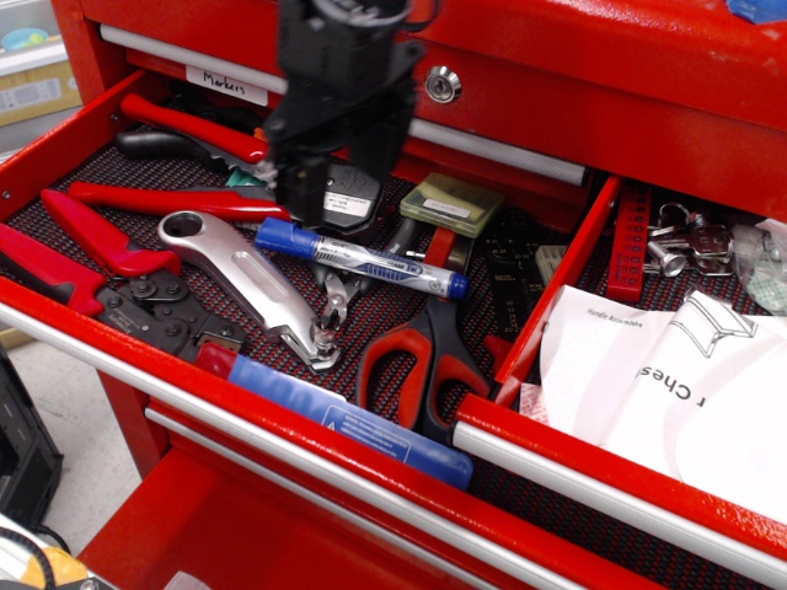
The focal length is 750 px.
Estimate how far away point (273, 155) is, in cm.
31.6
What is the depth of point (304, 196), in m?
0.33
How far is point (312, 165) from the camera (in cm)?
32.0
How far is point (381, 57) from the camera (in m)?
0.32
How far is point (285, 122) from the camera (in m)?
0.31
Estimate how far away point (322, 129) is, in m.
0.34
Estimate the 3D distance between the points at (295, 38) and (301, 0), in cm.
1.9
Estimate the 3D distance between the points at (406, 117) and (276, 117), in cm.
7.7
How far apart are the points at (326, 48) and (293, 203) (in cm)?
7.9
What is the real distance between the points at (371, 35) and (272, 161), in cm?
6.7
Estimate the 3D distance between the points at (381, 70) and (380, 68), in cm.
0.2
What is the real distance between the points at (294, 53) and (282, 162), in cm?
4.8
